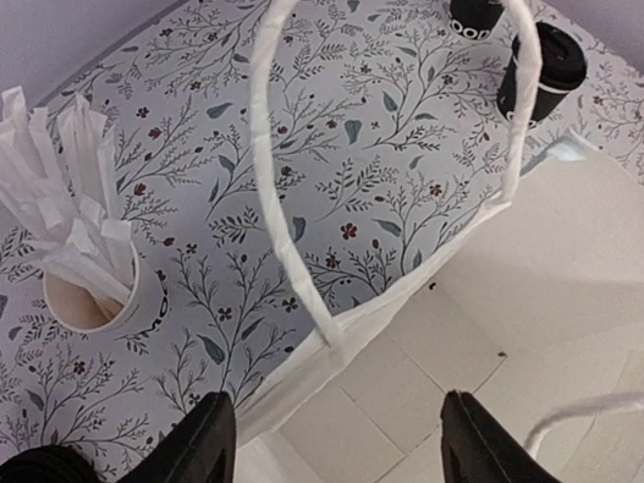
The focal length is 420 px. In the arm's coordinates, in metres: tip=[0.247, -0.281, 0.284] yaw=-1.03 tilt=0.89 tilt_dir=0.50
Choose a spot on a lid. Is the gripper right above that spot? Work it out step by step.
Lid: at (565, 67)
Going straight down, the gripper lands at: (321, 394)
Offset right in the image ≈ 0.242 m
Offset up in the image ≈ 0.292 m
Image right, in the arm's axes = (cos(yaw), sin(yaw)) = (cos(-1.03), sin(-1.03)) = (0.515, -0.857)
Image up, in the arm's axes = (-sin(yaw), cos(yaw)) = (0.857, 0.515)
Move = offset right × image right + offset up × image up = 0.242 × (0.515, -0.857) + 0.292 × (0.857, 0.515) = (0.375, -0.057) m
Target = tip + move = (0.247, -0.281) + (0.375, -0.057) = (0.622, -0.338) m
Length of the move = √(0.375² + (-0.057)²) = 0.379 m
Lined up (within 0.02 m)? 0.379 ≥ 0.02, so no
